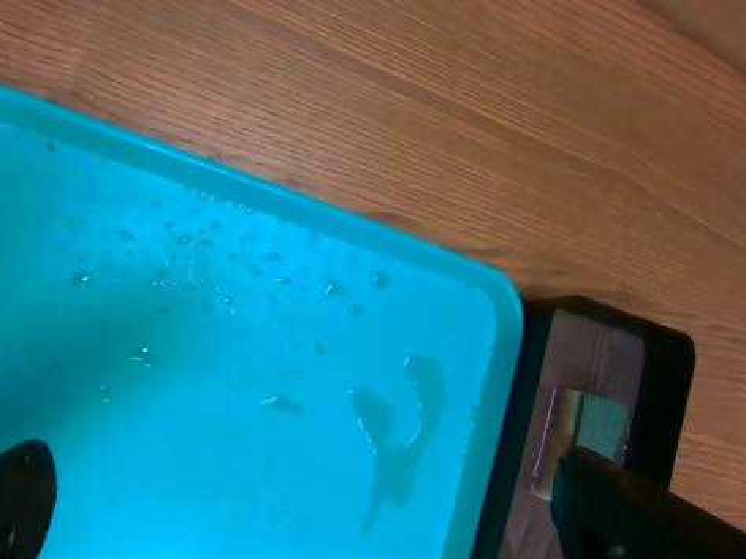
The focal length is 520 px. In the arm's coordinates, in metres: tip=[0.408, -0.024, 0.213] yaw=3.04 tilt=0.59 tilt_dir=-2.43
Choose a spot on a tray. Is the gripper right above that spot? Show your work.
Tray: at (103, 300)
Where the gripper would land: (142, 330)
Error right in the image ≈ -0.021 m
Error up in the image ≈ 0.017 m
Image right, in the arm's axes = (cos(yaw), sin(yaw)) = (cos(3.04), sin(3.04)) = (-0.995, 0.101)
Image up, in the arm's axes = (-sin(yaw), cos(yaw)) = (-0.101, -0.995)
Move = error right × image right + error up × image up = -0.021 × (-0.995, 0.101) + 0.017 × (-0.101, -0.995) = (0.019, -0.019) m
Target = tip + move = (0.408, -0.024) + (0.019, -0.019) = (0.427, -0.043) m
Distance to move = √(0.019² + (-0.019)²) = 0.027 m
Lined up (within 0.02 m)? 0.027 ≥ 0.02, so no
